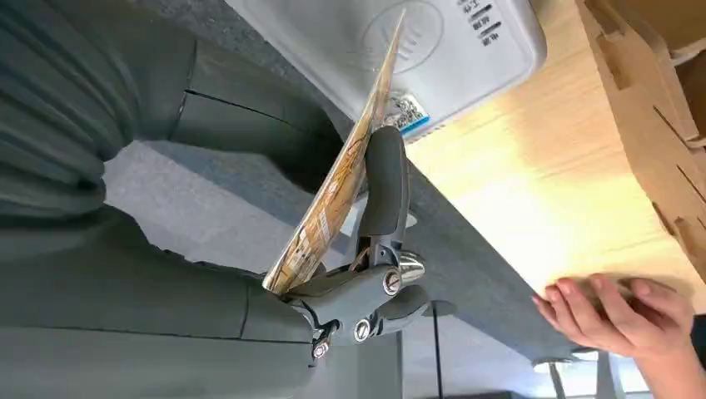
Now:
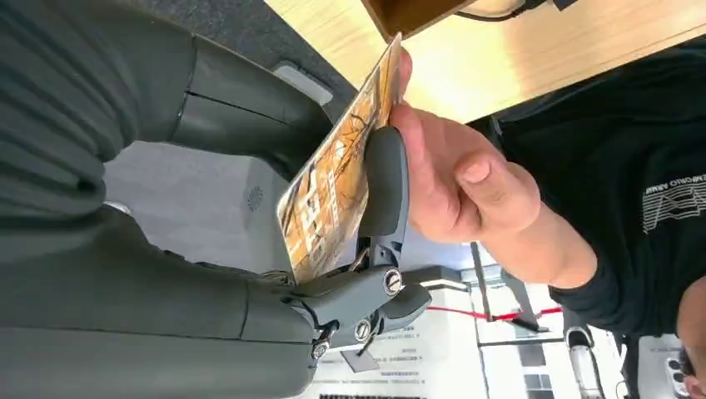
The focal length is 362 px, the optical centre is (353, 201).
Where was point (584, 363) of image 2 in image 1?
out of view
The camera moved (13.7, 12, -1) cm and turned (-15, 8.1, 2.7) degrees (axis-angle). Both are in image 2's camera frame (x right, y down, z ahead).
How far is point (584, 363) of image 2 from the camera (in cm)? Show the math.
Match in image 1: out of view, so can't triangulate
Depth by eye ≈ 154.7 cm
